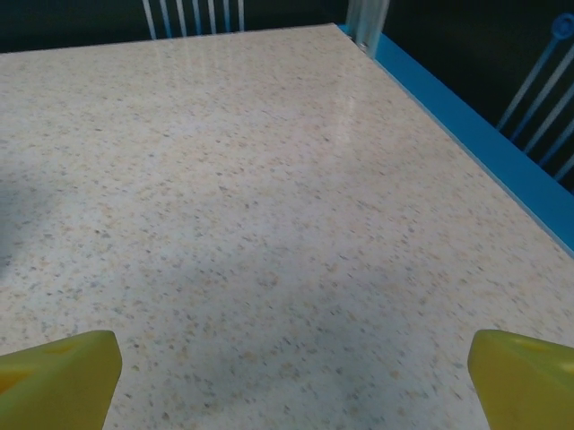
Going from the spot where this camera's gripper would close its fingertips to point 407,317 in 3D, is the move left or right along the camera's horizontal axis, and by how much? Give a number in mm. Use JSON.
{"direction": "right", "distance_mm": 68}

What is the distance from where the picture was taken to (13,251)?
21.4cm

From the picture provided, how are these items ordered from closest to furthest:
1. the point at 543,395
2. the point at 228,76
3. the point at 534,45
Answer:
the point at 543,395
the point at 534,45
the point at 228,76

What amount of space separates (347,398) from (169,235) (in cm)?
14.5

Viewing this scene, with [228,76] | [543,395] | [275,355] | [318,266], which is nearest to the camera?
[543,395]

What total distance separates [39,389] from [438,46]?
45.8 cm

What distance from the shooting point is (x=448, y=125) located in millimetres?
340

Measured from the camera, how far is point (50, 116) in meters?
0.303

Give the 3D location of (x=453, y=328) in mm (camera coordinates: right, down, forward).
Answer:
(94, 63, 199)

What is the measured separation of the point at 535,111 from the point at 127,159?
1.146ft

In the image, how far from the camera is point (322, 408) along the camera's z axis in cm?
16.9

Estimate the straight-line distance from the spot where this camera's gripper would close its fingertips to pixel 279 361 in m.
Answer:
0.098

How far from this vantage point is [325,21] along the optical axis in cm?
48.3

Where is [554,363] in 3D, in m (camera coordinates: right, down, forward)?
(0.054, 0.029, 0.070)

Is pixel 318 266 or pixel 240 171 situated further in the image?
pixel 240 171

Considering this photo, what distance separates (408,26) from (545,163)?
0.801 feet

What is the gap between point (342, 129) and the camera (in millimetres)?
315

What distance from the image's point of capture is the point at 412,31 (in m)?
0.431

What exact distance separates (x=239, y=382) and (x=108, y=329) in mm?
77

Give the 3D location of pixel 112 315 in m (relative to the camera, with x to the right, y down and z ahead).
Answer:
(-0.097, 0.054, 0.192)

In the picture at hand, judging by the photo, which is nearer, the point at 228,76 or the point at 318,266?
the point at 318,266

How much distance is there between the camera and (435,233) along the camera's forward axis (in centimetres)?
24.4

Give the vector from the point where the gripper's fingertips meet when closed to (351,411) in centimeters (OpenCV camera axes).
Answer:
(2.9, 5.9, 7.6)

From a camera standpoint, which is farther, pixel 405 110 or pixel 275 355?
pixel 405 110

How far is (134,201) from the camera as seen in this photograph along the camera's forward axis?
246 mm

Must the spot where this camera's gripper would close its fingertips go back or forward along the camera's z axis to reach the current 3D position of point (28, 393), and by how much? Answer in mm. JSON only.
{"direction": "back", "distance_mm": 29}

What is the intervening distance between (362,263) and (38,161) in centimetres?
25.3
